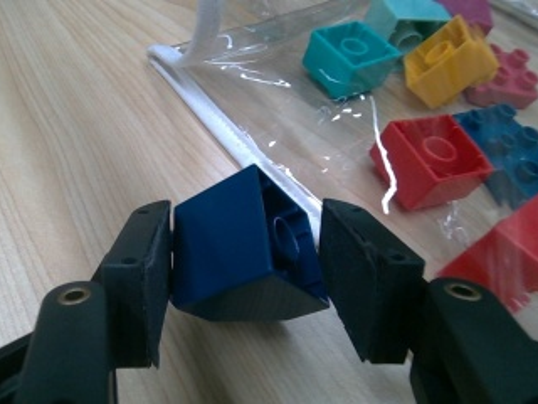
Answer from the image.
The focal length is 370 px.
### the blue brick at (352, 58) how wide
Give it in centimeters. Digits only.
4.2

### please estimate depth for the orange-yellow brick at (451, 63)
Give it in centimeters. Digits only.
16.8

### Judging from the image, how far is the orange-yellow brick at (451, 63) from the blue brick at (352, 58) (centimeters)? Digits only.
4.5

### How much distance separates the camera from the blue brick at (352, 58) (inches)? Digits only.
6.8

